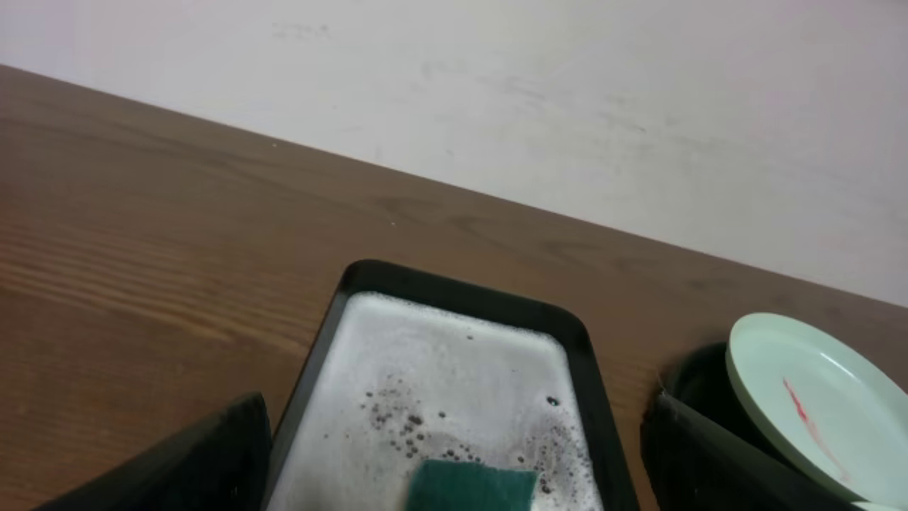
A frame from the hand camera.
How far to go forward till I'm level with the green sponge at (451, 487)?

Approximately 0.081 m.

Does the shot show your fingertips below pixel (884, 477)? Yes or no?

No.

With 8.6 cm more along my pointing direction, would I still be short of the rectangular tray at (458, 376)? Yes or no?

Yes

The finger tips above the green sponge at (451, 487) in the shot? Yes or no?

Yes.

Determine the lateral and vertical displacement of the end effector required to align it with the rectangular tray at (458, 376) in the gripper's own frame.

0.002 m right, then 0.137 m down.

